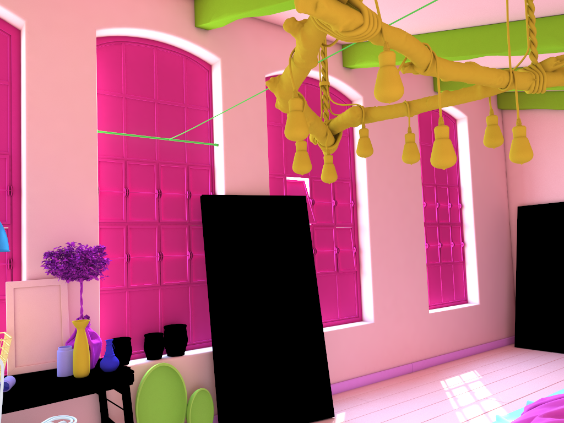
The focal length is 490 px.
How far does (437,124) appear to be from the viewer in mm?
7446

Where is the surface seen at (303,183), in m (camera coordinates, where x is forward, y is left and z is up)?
(5.86, -0.26, 0.41)

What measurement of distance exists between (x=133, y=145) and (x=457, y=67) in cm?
324

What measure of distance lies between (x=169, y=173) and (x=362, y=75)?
9.52ft

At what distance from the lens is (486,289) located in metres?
7.52

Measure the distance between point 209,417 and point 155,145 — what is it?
8.38 ft

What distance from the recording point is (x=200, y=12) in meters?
4.70

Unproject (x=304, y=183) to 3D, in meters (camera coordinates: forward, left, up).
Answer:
(5.85, -0.27, 0.41)

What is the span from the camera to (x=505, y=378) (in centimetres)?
584

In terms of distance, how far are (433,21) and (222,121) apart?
2225 mm

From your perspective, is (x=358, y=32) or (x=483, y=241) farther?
(x=483, y=241)

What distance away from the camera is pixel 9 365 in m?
3.53

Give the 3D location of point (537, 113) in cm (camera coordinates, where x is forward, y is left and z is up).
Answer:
(774, -405, 164)

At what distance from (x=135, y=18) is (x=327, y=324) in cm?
385

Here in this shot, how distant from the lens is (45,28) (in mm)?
3956

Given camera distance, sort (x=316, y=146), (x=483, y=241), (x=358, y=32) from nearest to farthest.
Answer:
(x=358, y=32)
(x=316, y=146)
(x=483, y=241)

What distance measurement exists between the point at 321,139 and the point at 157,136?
7.25 ft

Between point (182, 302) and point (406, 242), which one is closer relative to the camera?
point (182, 302)

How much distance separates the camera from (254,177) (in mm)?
5073

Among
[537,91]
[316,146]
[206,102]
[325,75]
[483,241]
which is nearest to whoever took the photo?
[537,91]

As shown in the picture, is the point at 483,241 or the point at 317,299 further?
the point at 483,241

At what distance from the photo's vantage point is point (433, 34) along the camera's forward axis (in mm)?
4943

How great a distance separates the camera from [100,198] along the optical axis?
4.33 meters
